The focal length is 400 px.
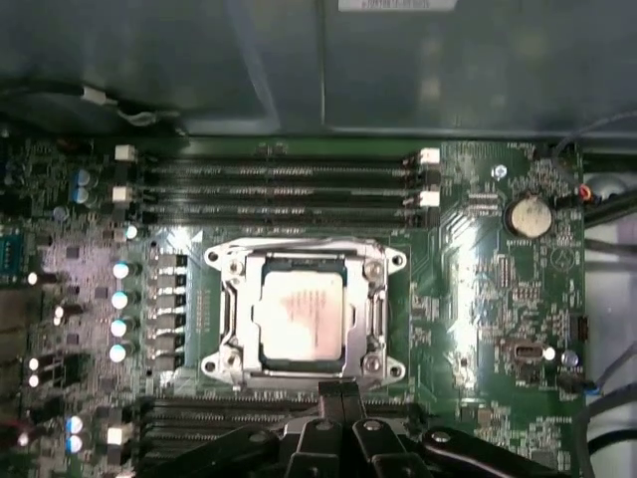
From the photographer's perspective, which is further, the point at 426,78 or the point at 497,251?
the point at 497,251

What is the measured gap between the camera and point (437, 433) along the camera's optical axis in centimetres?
10.5

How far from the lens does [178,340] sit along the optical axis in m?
0.199

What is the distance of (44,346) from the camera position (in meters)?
0.203

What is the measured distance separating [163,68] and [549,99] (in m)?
0.150

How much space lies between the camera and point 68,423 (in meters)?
0.193

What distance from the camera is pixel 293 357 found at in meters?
0.192

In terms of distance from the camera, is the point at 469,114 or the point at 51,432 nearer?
the point at 469,114

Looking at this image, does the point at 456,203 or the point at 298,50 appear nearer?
the point at 298,50

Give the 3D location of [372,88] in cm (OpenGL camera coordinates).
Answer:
(2.2, 6.0, -15.2)

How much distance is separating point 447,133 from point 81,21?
0.524ft

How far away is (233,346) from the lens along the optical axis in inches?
7.76

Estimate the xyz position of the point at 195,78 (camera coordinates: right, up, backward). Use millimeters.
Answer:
(-46, 62, -149)

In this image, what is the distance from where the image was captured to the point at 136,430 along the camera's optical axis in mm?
188

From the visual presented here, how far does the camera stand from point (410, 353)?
199mm

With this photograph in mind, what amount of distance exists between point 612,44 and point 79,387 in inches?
10.41

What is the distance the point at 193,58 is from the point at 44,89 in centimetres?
6.6

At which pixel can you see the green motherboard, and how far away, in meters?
(498, 300), 0.200 meters

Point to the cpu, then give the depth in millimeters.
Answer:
(300, 319), 193 millimeters
